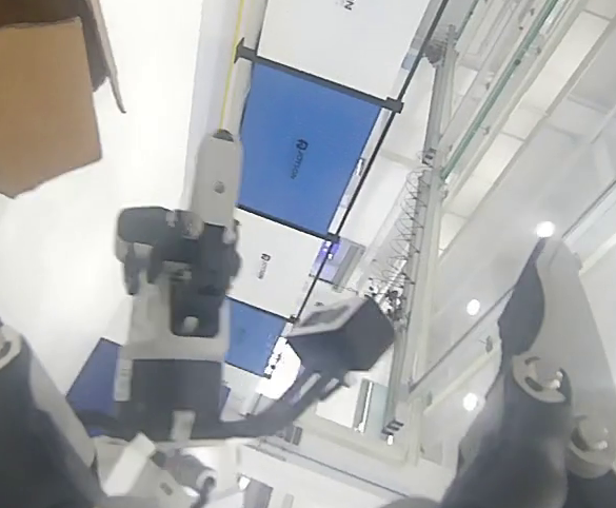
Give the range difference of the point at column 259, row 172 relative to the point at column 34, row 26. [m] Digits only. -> 3.94
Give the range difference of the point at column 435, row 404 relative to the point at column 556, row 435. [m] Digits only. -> 6.93
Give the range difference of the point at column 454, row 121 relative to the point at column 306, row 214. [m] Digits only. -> 2.13
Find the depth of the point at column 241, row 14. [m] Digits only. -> 3.18
